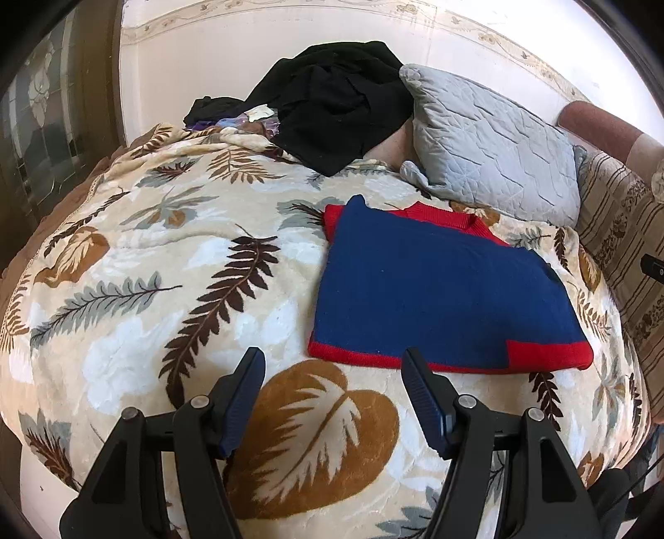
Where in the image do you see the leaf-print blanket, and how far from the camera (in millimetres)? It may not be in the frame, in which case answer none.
174,257, 256 millimeters
